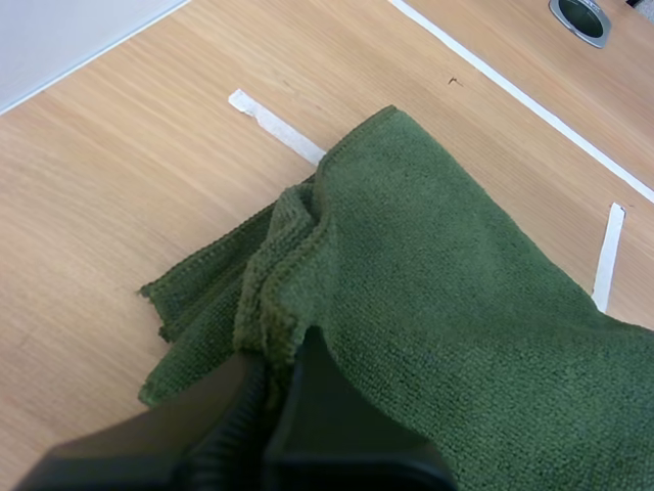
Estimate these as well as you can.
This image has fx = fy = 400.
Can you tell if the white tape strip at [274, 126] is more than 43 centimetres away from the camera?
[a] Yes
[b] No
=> [b] No
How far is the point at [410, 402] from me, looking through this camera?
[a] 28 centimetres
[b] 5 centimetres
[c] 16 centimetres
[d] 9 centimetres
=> [c] 16 centimetres
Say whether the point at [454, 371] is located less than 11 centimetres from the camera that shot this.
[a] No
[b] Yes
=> [a] No
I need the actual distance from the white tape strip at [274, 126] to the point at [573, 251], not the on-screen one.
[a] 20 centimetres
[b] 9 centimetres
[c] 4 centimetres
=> [a] 20 centimetres
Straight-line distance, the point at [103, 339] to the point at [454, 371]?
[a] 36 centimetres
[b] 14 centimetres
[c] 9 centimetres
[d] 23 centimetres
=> [b] 14 centimetres
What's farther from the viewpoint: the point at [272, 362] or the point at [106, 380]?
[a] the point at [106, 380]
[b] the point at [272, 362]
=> [a] the point at [106, 380]
